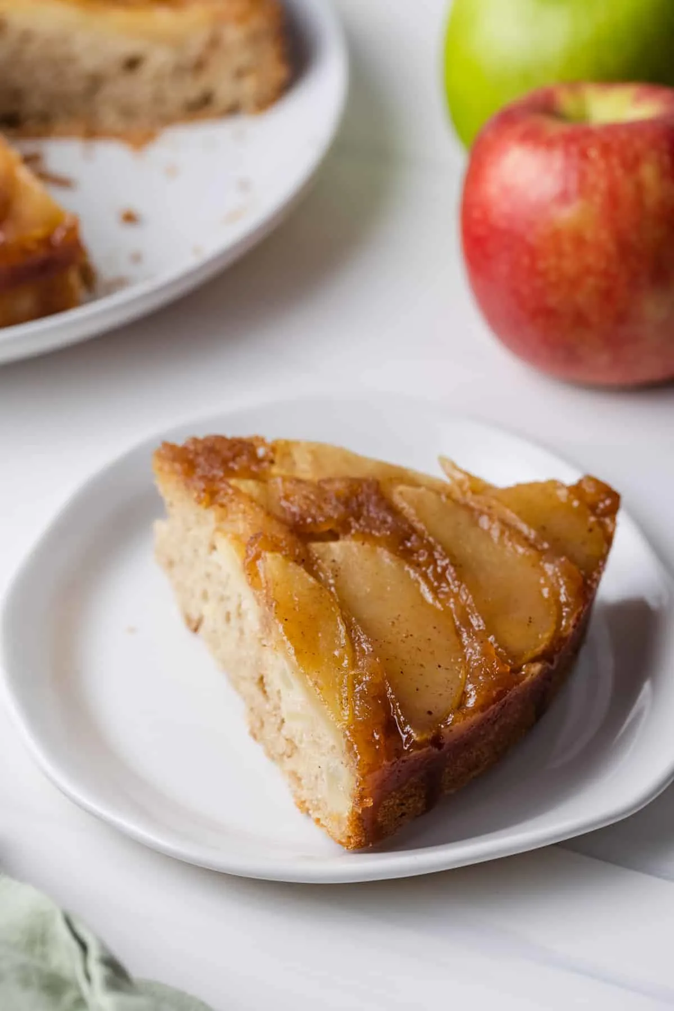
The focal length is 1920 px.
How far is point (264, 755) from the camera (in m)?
0.501
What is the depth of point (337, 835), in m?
0.469
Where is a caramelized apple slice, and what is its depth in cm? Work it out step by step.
Pixel: (400, 629)
Opposite edges: (346, 540), (449, 712)
Span in the image = sqrt((449 - 346)**2 + (712 - 540)**2) = 200 px
Actual span ~ 4.9 cm
Depth = focal length * actual span / span in the image = 1920 * 4.9 / 200 = 47.0 cm
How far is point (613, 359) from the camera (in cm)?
60.3
